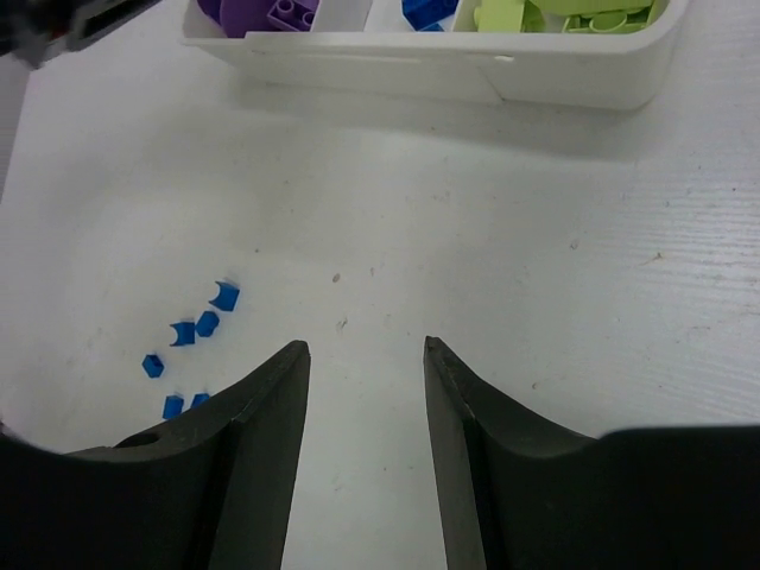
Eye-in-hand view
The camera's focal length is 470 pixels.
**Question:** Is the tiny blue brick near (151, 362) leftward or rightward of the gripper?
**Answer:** left

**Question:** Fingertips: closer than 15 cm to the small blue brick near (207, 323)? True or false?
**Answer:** False.

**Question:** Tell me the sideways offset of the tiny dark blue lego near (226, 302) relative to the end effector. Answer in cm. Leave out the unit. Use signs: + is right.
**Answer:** -9.9

